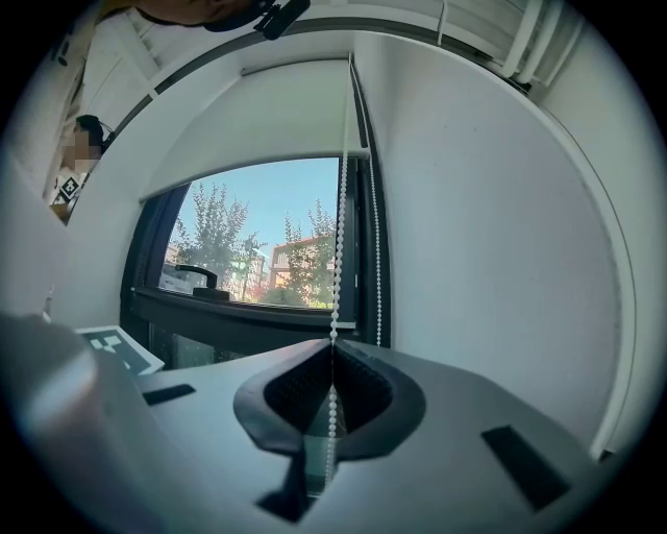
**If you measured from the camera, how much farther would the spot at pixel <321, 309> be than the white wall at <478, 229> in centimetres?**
23.0

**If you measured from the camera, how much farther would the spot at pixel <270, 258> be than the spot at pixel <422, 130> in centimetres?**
24.1

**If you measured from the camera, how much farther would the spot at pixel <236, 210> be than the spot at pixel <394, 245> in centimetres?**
15.9

